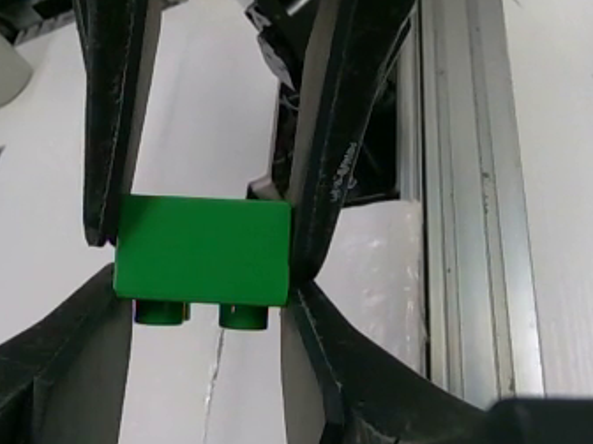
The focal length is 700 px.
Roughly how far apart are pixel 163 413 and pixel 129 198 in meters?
0.402

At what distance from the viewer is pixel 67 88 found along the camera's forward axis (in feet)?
2.662

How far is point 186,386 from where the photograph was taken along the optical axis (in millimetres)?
501

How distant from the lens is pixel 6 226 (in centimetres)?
70.9

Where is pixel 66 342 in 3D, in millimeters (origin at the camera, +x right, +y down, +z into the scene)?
(-32, 17, 96)

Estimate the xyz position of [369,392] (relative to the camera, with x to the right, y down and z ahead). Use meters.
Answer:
(0.008, 0.020, 0.082)

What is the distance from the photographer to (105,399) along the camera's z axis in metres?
0.115

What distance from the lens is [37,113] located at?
2.656 ft

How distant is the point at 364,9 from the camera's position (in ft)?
0.383

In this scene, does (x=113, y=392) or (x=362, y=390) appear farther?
(x=113, y=392)

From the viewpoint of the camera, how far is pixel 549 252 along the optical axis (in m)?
0.439

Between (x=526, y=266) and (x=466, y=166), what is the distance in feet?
0.309

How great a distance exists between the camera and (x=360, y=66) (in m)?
0.120

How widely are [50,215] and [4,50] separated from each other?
0.288 meters

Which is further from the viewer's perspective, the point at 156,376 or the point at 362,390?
the point at 156,376

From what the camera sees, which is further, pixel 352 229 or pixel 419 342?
pixel 352 229

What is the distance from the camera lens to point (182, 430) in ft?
1.578

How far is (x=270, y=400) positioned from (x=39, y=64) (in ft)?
2.054

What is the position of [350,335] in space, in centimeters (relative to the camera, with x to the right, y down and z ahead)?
(0.8, 1.7, 10.4)

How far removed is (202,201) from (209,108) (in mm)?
556

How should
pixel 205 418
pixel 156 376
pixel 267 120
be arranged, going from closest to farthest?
pixel 205 418 < pixel 156 376 < pixel 267 120

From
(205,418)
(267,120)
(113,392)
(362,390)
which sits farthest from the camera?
(267,120)
